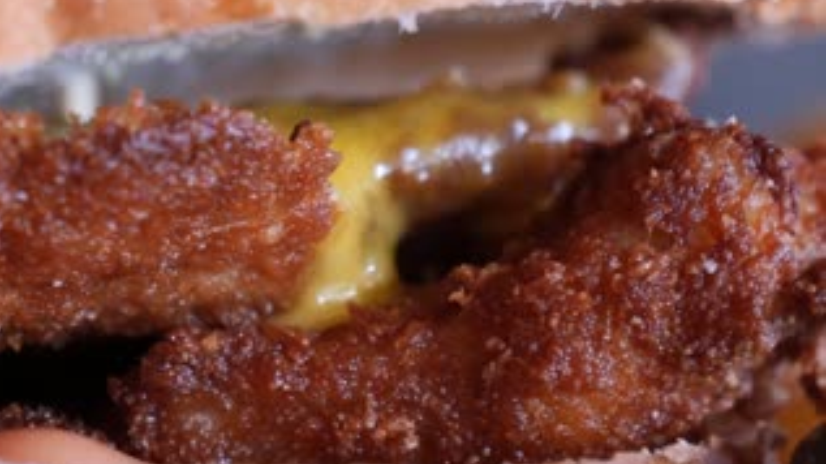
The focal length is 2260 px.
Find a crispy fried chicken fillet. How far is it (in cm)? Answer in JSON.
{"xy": [519, 332], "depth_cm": 19.6}
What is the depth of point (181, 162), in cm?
18.6
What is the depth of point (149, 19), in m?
0.178
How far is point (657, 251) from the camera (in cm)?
19.8
